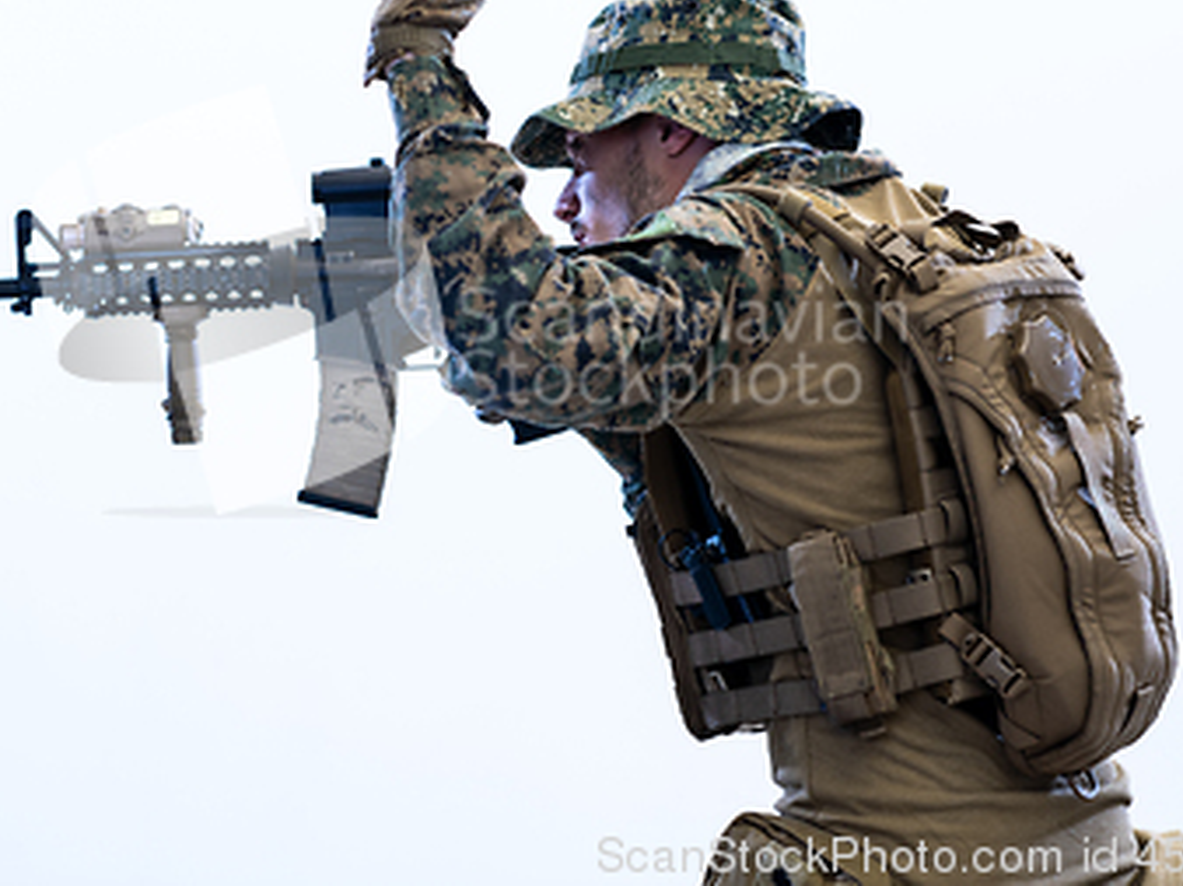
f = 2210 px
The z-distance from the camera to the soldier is 5.9 ft.
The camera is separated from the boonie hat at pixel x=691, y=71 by 6.6 ft.
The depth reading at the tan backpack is 5.9 ft.
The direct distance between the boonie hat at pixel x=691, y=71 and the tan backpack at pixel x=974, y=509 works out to 1.6 ft.
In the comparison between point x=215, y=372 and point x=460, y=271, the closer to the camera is point x=460, y=271.
